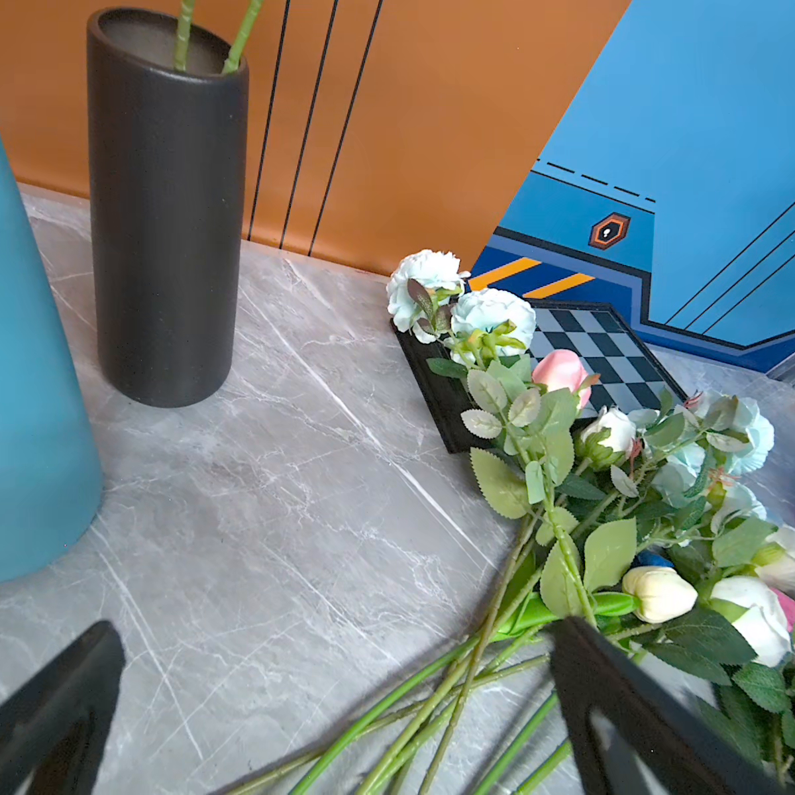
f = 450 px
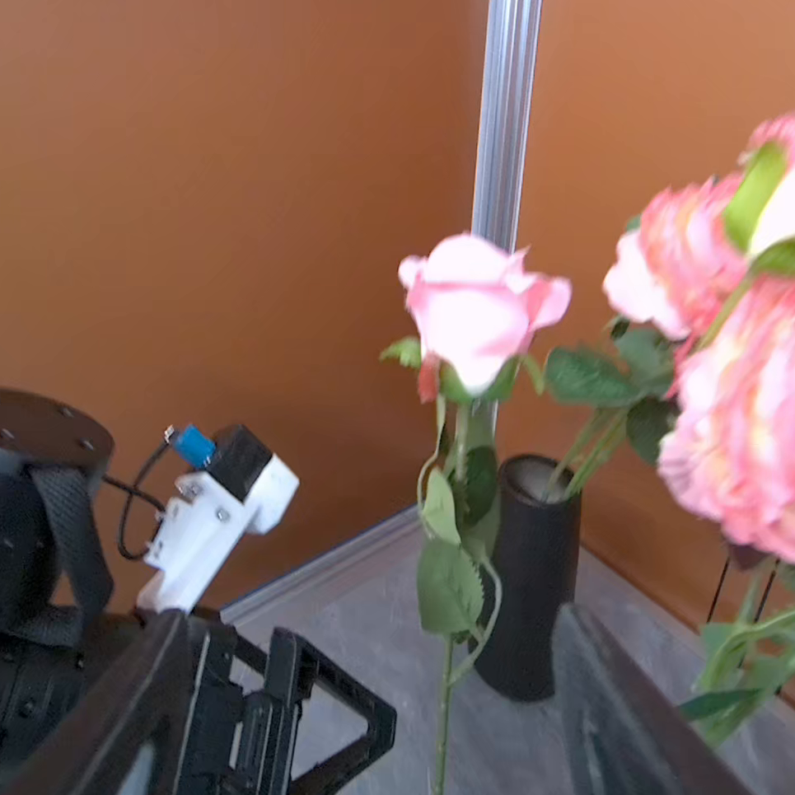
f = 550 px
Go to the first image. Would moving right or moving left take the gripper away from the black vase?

right

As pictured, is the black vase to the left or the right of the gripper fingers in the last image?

right

